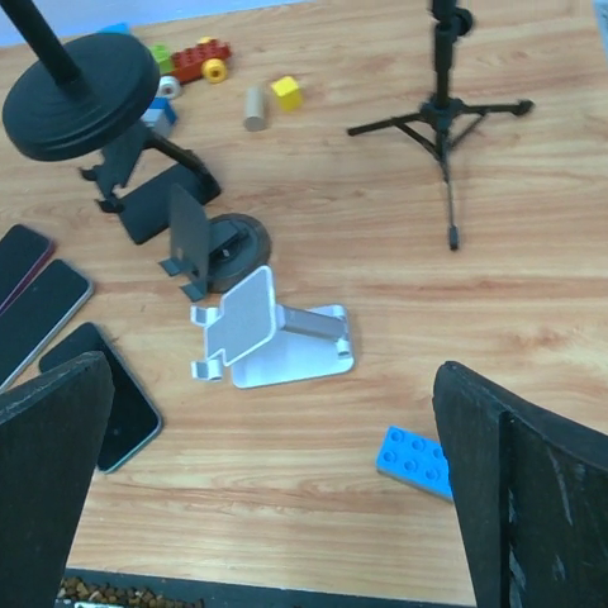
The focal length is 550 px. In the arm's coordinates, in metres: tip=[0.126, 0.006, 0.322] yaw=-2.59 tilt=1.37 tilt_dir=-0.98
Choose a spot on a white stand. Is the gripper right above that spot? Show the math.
White stand: at (305, 335)
Going straight down, the gripper lands at: (362, 510)
Gap right in the picture ≈ -0.035 m
Gap up in the picture ≈ 0.132 m
Picture right, in the arm's axes = (cos(yaw), sin(yaw)) = (cos(-2.59), sin(-2.59)) = (-0.852, -0.524)
Picture up, in the arm's axes = (-sin(yaw), cos(yaw)) = (0.524, -0.852)
Move = gap right × picture right + gap up × picture up = -0.035 × (-0.852, -0.524) + 0.132 × (0.524, -0.852) = (0.099, -0.094) m
Goal = tip + move = (0.126, 0.006) + (0.099, -0.094) = (0.225, -0.088) m
Distance to move = √(0.099² + (-0.094)²) = 0.137 m
Lined up (within 0.02 m)? 0.137 ≥ 0.02, so no
